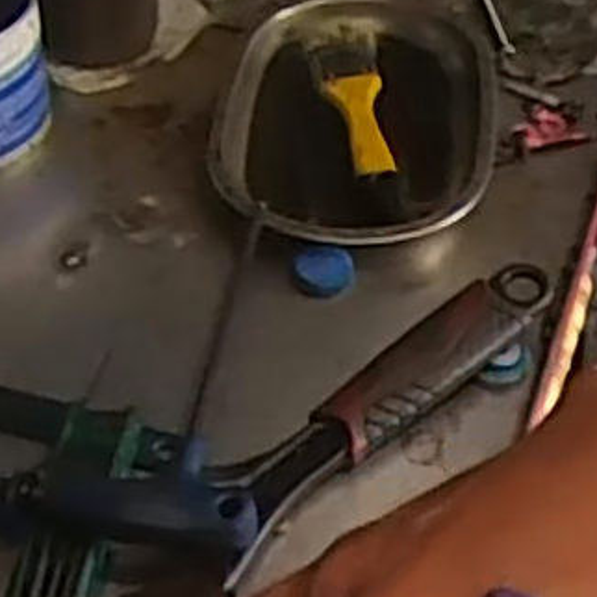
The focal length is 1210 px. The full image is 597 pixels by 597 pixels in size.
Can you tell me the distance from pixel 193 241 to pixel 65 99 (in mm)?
145

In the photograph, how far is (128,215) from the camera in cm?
66.6

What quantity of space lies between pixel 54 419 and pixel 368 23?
1.101 ft

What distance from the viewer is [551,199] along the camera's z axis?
2.238 ft

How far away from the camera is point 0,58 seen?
0.63m

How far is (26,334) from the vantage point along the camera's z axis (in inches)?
23.83

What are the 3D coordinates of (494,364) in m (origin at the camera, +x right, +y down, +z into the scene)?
(0.093, 0.031, 0.582)

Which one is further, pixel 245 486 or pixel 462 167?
pixel 462 167

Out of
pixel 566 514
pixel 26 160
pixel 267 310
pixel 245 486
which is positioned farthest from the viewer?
pixel 26 160

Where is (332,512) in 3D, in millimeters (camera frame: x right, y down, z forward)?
(15, 95, 550)

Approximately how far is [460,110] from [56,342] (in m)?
0.28

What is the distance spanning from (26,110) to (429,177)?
229 millimetres

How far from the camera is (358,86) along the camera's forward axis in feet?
2.35

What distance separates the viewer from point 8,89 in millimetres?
643

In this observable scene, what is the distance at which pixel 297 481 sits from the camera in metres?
0.55

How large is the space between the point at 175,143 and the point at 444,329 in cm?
22.5

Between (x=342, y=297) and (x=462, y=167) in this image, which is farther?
(x=462, y=167)

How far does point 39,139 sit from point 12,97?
0.04 metres

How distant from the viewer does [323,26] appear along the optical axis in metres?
0.76

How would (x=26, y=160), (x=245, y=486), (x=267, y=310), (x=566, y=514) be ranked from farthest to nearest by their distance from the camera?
(x=26, y=160) → (x=267, y=310) → (x=245, y=486) → (x=566, y=514)

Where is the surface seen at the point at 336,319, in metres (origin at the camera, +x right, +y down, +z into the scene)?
(0.019, 0.010, 0.616)

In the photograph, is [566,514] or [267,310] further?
[267,310]

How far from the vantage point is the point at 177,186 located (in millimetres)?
682
